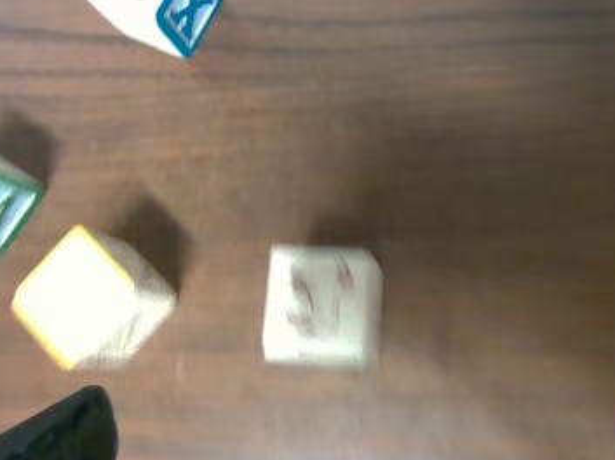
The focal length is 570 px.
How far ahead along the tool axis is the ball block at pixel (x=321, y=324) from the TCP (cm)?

6.1 cm

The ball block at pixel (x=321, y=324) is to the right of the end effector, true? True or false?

False

